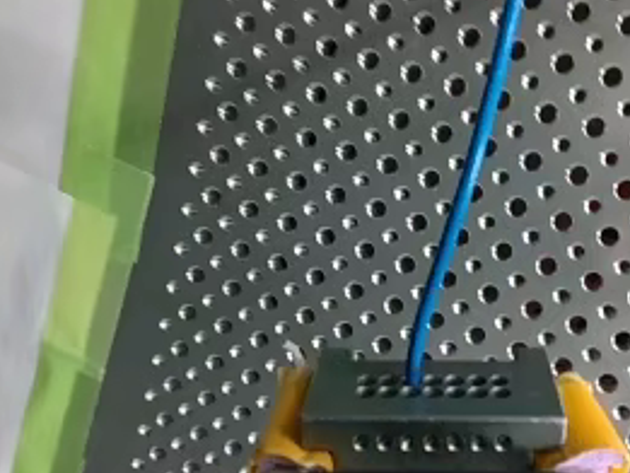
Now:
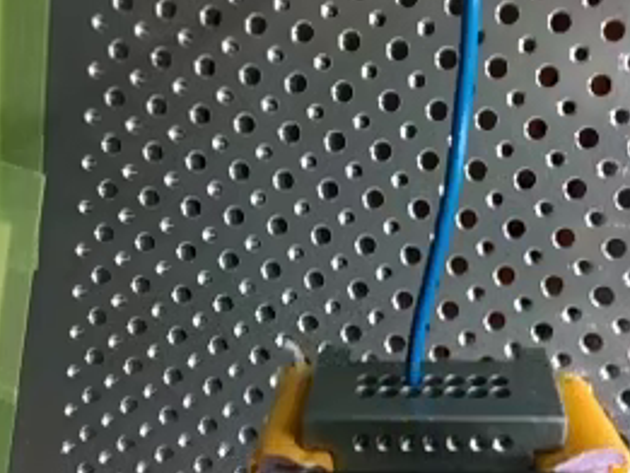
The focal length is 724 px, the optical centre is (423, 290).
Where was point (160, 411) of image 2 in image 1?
[234, 407]
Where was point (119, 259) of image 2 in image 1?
[214, 262]
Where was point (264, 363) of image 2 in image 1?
hidden
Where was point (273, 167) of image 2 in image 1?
[369, 194]
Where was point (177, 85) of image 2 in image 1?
[288, 107]
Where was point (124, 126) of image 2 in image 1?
[234, 140]
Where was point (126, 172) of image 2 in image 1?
[231, 182]
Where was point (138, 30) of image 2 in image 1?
[258, 52]
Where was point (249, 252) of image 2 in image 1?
[336, 270]
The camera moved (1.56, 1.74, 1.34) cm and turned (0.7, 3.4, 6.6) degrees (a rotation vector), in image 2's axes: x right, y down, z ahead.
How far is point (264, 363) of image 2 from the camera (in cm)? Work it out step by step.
In image 1: hidden, so can't triangulate
Depth ≈ 32.9 cm
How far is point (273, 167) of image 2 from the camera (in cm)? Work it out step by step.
In image 1: (369, 194)
Lens distortion: small
Without the rotation = (369, 194) rotated by (-0.7, -3.4, -6.6) degrees = (316, 212)
Disparity in y = 212 - 167 = 45 px
Pixels from centre = 212 - 290 = -78 px
Depth = (focal length · move down - pixels from centre · move ahead) / disparity = (724 · 1.74 - (-78) · 1.34) / 45 = (1259.76 - (-104.52)) / 45 = 1364.28 / 45 = 30.3 cm
